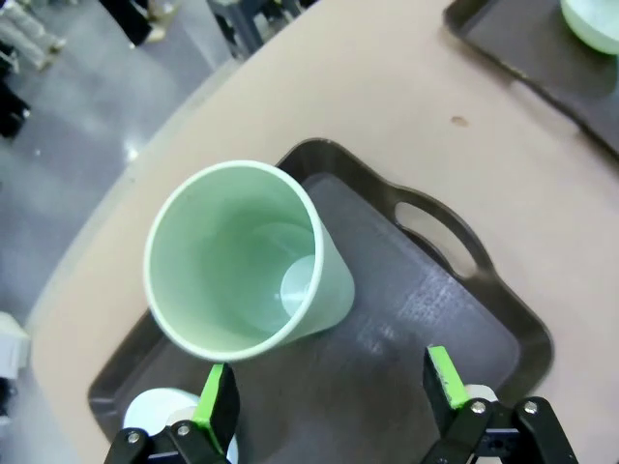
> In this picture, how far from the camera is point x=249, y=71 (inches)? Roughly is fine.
About 14 inches from the camera.
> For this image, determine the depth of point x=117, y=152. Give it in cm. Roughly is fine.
134 centimetres from the camera.
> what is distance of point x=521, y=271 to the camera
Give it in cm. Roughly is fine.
That's 26 centimetres.
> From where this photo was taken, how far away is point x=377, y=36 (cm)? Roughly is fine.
It's roughly 33 centimetres from the lens.
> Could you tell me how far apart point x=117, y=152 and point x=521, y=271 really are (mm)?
It comes to 1514 millimetres.
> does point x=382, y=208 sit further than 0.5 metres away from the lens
no
